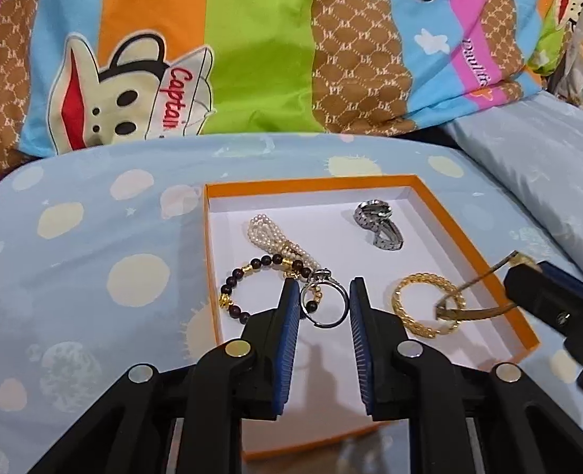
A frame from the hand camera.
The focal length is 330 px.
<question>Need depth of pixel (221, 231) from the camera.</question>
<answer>Around 10.4 in.</answer>
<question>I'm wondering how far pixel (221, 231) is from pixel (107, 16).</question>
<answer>Around 11.2 in.</answer>
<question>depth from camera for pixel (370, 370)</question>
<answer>Roughly 3.0 in from the viewpoint.</answer>
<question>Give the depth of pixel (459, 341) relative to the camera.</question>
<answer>Roughly 8.3 in.</answer>
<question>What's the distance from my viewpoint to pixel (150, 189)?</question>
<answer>I'd estimate 11.3 in.</answer>
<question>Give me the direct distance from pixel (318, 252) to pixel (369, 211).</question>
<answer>roughly 2.4 in</answer>
